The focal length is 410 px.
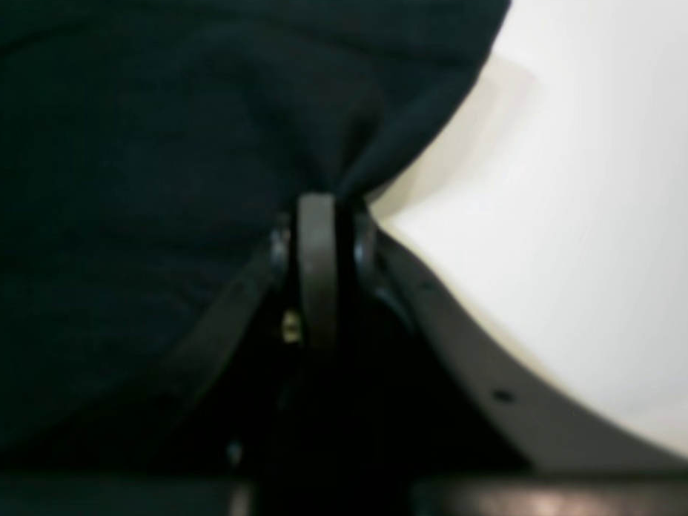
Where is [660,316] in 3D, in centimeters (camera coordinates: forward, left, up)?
(12.8, -9.9, -1.8)

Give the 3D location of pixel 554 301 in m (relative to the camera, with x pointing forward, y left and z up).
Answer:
(0.127, -0.065, -0.013)

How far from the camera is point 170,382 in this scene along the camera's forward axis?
2.37 inches

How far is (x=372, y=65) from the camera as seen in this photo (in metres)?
0.125

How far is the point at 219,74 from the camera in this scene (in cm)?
12.7

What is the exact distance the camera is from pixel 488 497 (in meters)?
0.038

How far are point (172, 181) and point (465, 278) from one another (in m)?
0.096

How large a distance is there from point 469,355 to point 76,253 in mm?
122

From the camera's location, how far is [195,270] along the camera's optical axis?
124mm

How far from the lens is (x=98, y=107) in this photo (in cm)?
12.8

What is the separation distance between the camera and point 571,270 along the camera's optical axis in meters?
0.127

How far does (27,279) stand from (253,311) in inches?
3.77

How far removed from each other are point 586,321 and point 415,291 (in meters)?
0.077

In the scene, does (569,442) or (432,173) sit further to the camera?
(432,173)

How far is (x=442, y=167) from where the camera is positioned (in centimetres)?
12.4

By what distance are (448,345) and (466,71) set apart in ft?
0.302

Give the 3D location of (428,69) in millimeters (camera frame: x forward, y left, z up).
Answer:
(122, -25, 57)

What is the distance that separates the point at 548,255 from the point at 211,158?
109mm

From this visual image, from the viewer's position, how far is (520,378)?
61 mm

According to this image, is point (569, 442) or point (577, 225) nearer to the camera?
point (569, 442)

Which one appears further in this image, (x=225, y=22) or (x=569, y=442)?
(x=225, y=22)
